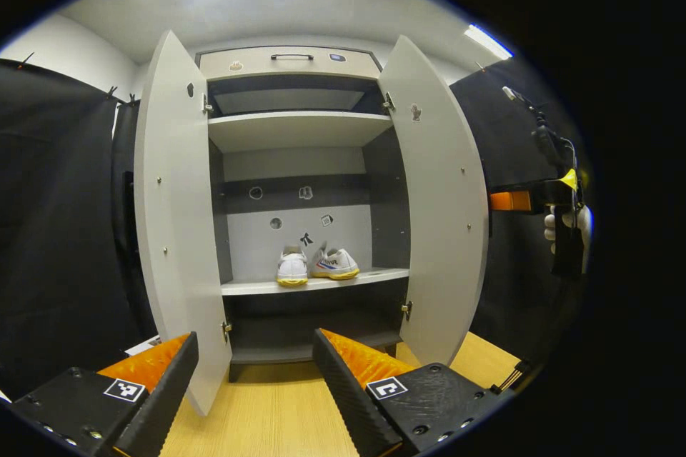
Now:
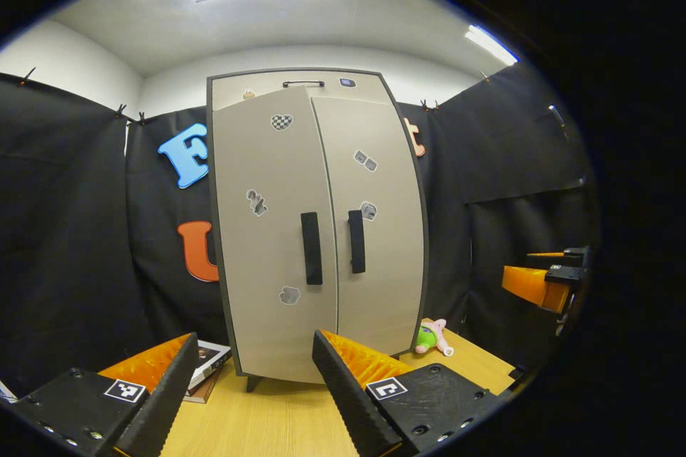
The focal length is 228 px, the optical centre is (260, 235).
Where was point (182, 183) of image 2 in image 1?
hidden
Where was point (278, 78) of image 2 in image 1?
[266, 51]
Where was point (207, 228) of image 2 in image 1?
hidden
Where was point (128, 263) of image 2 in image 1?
[110, 244]
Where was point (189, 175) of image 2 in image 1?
hidden
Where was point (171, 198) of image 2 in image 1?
hidden
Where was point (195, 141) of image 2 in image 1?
hidden
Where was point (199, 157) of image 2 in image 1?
hidden
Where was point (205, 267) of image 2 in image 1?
hidden
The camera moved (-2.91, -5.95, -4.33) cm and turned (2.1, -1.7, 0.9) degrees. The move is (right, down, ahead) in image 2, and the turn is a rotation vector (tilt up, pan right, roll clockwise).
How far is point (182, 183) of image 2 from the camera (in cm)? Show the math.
Same point in image 1: hidden, so can't triangulate
Estimated depth ≈ 100.6 cm
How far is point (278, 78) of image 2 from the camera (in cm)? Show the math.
Same point in image 1: (266, 51)
Lens distortion: too large to triangulate
Estimated depth ≈ 47.3 cm
